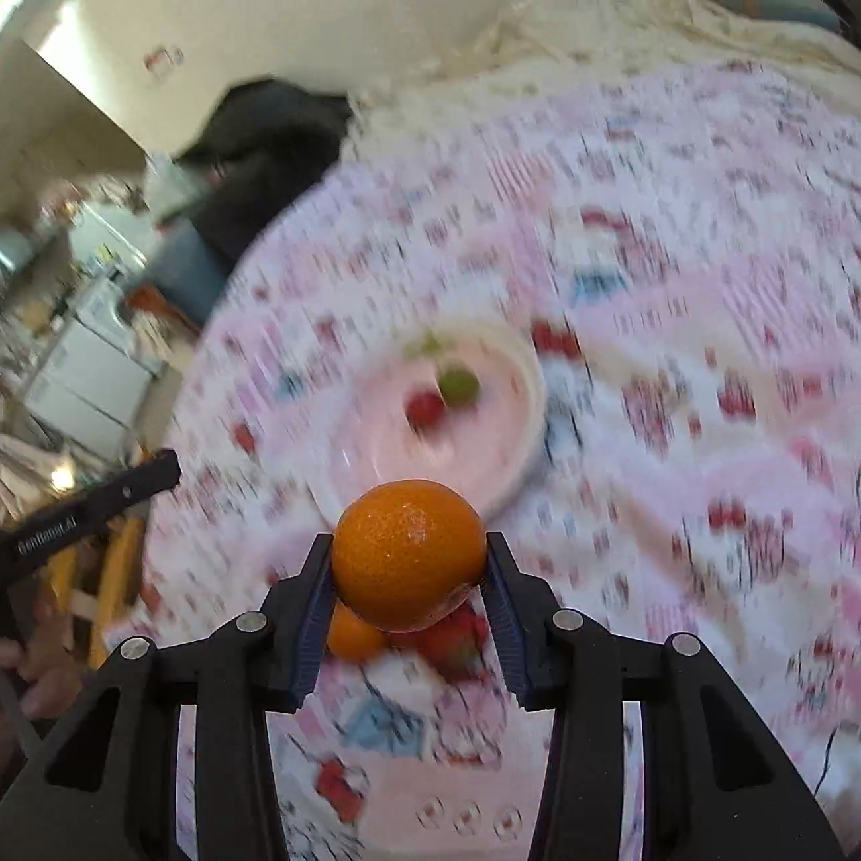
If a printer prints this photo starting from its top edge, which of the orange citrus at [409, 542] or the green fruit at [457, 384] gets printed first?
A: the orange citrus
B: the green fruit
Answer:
B
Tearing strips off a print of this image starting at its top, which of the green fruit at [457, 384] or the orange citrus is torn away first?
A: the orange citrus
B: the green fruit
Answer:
B
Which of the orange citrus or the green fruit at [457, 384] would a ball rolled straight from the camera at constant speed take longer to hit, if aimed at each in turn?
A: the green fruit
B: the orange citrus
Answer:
A
